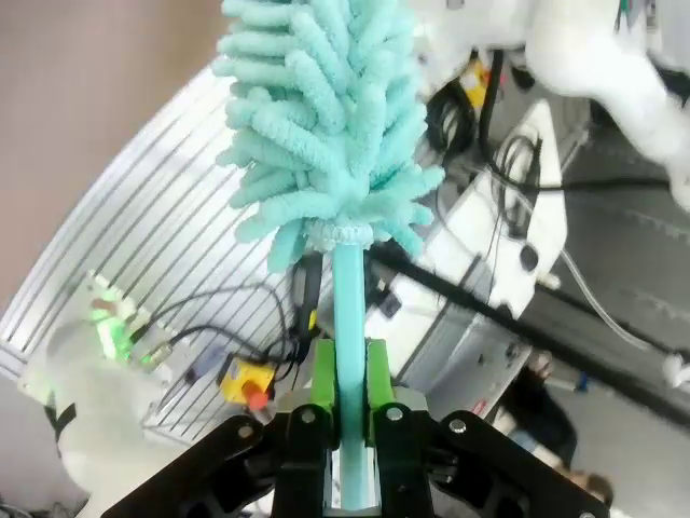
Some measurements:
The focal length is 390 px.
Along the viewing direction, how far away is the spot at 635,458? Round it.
I'd estimate 64 inches.
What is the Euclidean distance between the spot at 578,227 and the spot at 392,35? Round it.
That's roughly 117 inches.
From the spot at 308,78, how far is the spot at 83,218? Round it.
They're about 20 inches apart.
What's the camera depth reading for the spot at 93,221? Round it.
About 18 inches.
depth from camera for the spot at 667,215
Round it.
I'd say 85 inches.
